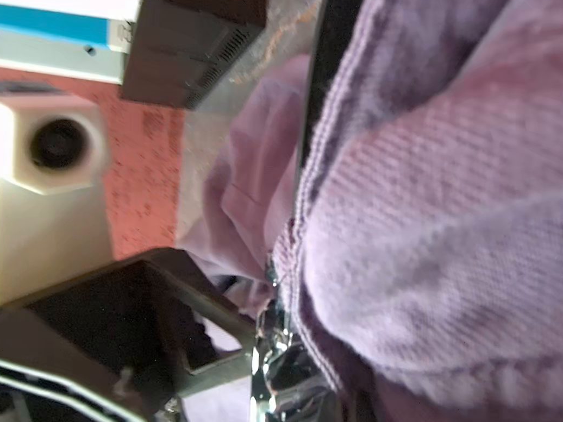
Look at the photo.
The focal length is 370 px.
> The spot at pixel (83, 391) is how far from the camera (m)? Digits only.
0.131
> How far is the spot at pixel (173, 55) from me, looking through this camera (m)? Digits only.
0.372
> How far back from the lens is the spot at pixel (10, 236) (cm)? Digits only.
17.2
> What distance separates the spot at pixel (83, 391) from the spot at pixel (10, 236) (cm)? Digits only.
7.6
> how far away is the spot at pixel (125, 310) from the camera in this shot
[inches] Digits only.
7.7
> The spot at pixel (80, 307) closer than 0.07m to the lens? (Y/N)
N
